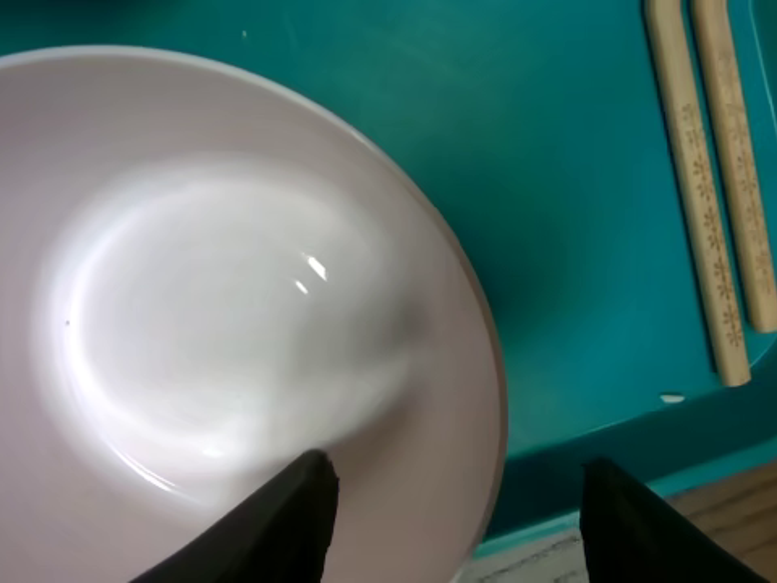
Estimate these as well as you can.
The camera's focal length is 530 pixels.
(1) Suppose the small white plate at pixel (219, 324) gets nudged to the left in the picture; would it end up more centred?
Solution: no
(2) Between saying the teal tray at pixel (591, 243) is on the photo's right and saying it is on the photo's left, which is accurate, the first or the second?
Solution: the first
